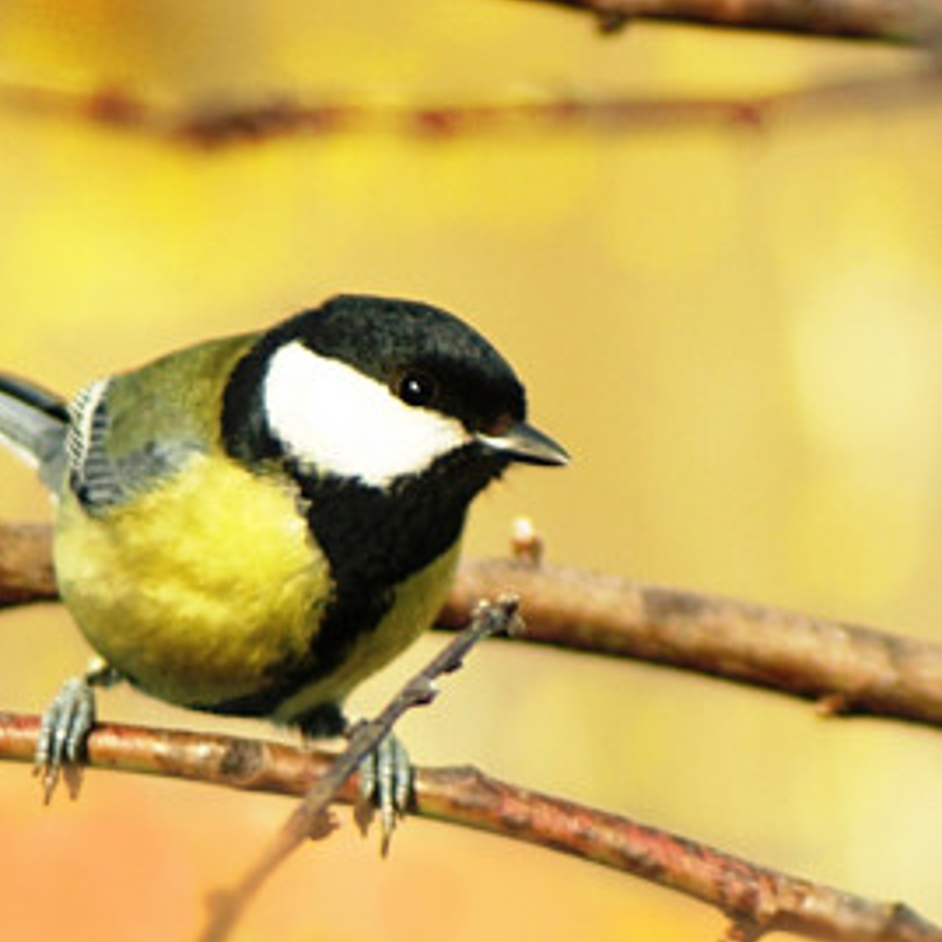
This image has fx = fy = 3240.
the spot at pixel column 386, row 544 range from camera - 0.339m
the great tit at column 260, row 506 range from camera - 0.347m
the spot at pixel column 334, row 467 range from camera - 0.341m
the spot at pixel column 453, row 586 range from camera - 0.349m
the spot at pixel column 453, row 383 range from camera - 0.325m
